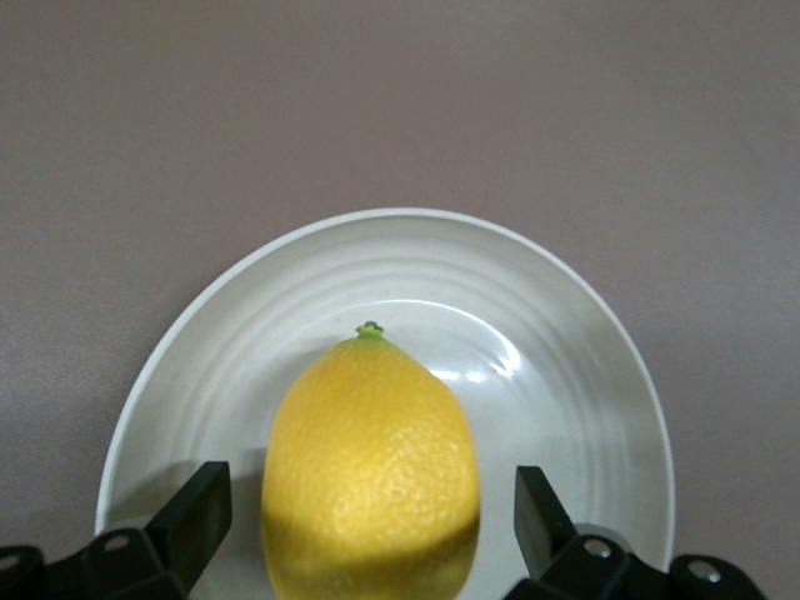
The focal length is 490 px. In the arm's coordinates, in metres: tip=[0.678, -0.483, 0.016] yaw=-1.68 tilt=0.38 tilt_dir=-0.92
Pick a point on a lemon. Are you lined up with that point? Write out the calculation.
Lemon: at (371, 475)
Going straight down, the gripper lands at: (373, 488)
Offset right in the picture ≈ -0.011 m
Offset up in the picture ≈ 0.013 m
Picture right, in the arm's axes = (cos(yaw), sin(yaw)) = (cos(-1.68), sin(-1.68)) = (-0.109, -0.994)
Picture up, in the arm's axes = (-sin(yaw), cos(yaw)) = (0.994, -0.109)
Move = offset right * picture right + offset up * picture up = -0.011 * (-0.109, -0.994) + 0.013 * (0.994, -0.109) = (0.014, 0.010) m
Goal = tip + move = (0.678, -0.483) + (0.014, 0.010) = (0.692, -0.473) m
Length of the move = sqrt(0.014^2 + 0.010^2) = 0.017 m
Lined up (within 0.02 m)? 0.017 < 0.02, so yes
